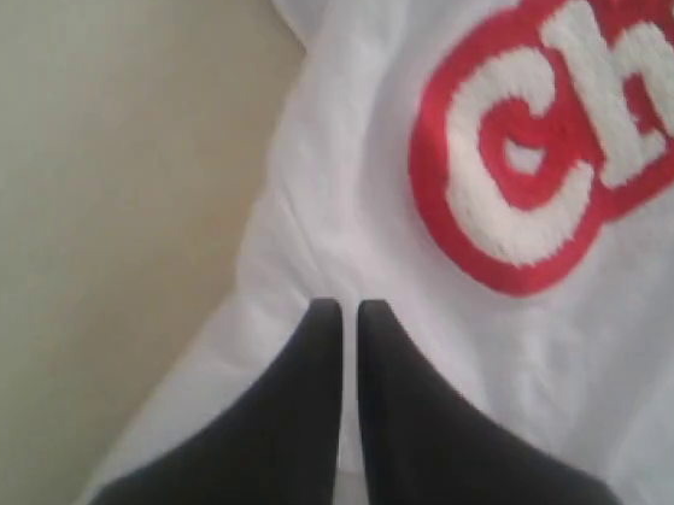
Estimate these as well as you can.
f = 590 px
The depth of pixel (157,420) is 20.6 centimetres.
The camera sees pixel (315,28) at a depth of 20.6 centimetres.
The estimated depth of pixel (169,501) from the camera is 6.0 centimetres.
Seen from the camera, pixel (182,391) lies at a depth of 20.6 centimetres.
